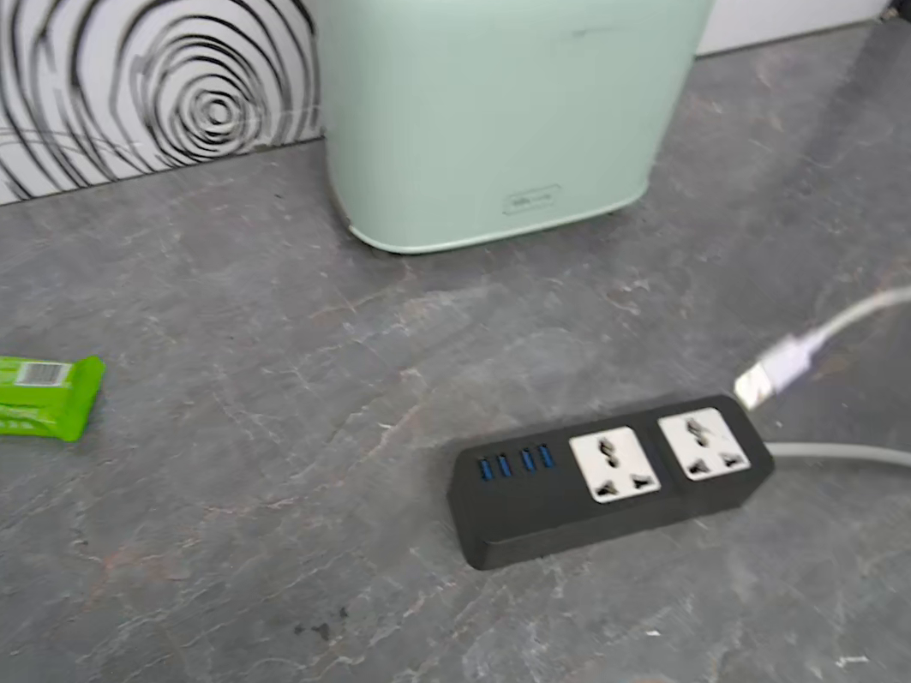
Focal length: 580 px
<question>Compute the real length of the adapter.</question>
<answer>163mm</answer>
<question>So how far is the adapter at (548,490) from the white plug at (617,469)?</question>
<answer>37mm</answer>
